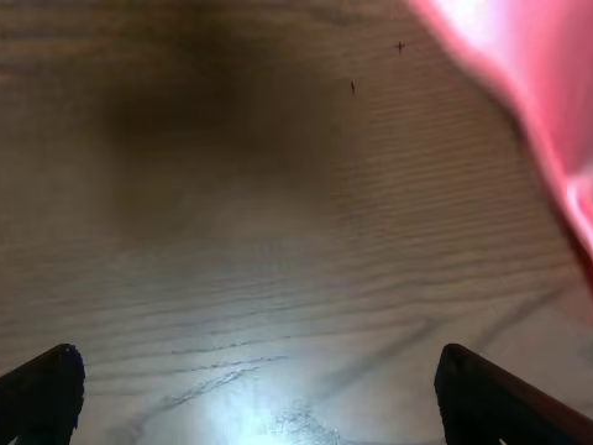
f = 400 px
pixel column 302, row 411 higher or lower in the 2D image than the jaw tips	lower
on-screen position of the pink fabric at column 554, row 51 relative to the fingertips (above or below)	above
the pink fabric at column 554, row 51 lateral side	right
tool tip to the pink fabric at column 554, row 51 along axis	19.8 centimetres
